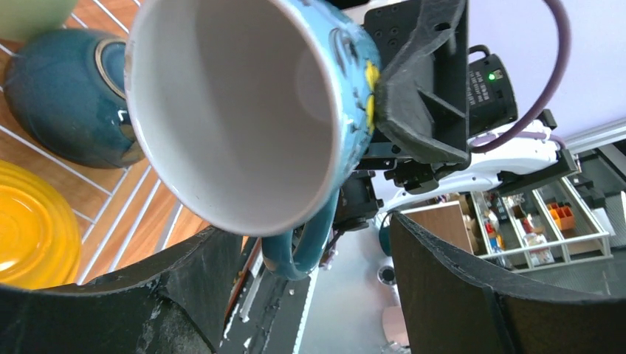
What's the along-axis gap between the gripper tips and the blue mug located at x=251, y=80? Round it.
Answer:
Roughly 5cm ahead of the tips.
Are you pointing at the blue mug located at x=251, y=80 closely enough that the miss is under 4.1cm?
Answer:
no
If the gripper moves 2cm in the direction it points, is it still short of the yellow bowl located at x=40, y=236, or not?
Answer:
no
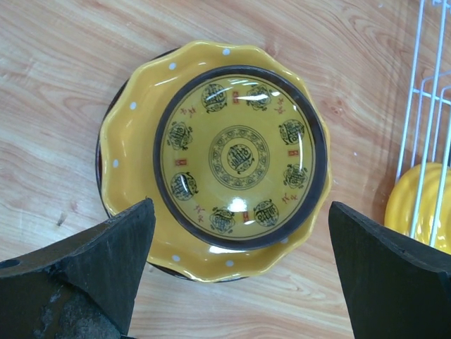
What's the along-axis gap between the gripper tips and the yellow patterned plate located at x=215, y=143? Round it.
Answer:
Roughly 10cm ahead of the tips.
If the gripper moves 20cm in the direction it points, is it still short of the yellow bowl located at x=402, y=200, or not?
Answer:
no
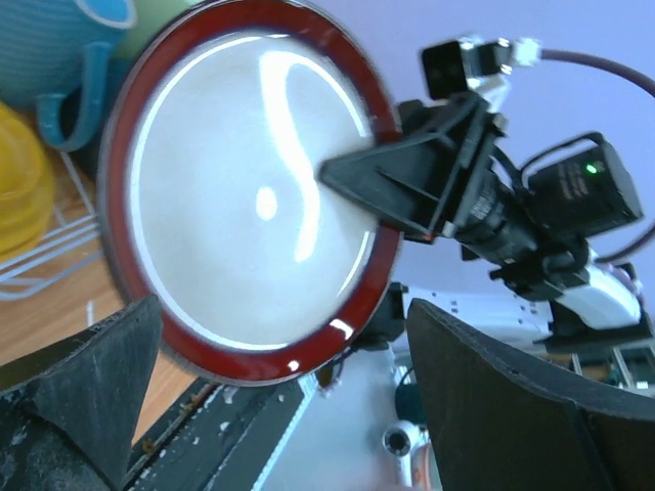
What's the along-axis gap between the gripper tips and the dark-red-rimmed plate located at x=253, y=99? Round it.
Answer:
Roughly 12cm ahead of the tips.
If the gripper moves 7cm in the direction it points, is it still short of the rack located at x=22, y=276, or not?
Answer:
yes
